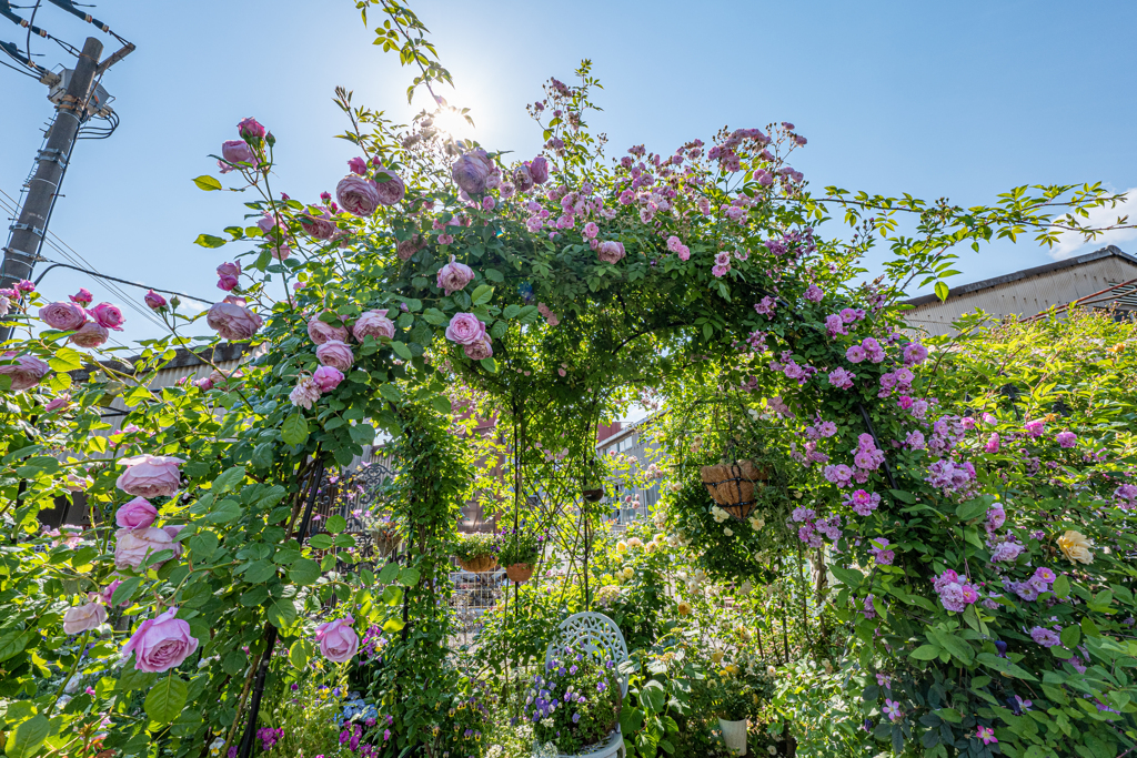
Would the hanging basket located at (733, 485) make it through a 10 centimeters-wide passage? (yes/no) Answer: No
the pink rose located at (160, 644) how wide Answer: 8 centimeters
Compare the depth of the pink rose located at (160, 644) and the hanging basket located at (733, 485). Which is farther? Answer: The hanging basket
